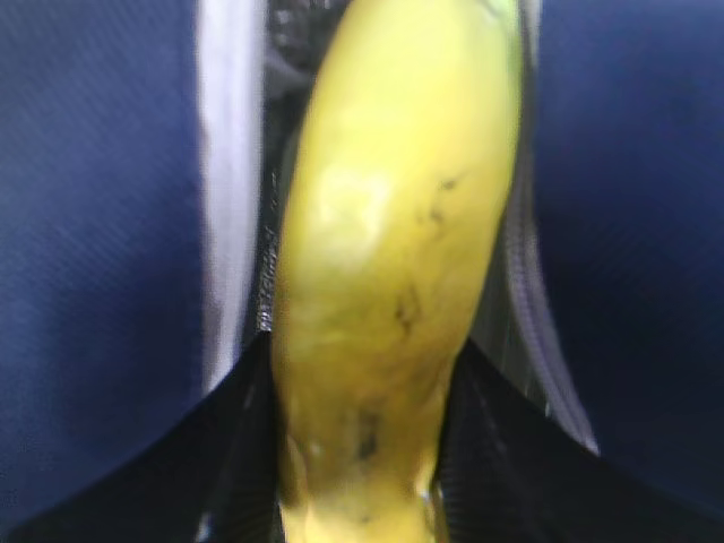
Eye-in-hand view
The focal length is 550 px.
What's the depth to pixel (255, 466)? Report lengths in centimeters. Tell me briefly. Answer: That's 8.9 cm.
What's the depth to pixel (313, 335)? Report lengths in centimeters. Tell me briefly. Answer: That's 8.8 cm.
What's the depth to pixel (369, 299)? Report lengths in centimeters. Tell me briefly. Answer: That's 8.4 cm.
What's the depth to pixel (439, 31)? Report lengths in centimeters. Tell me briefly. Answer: That's 7.8 cm.
